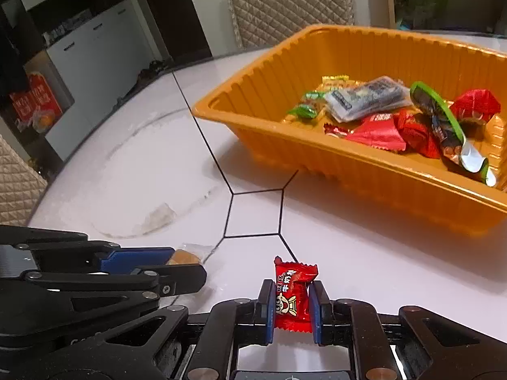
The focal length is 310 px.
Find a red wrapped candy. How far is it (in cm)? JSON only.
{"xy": [293, 296], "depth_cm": 13.6}
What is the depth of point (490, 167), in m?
0.22
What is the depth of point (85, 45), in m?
1.69
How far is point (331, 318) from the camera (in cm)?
9.8
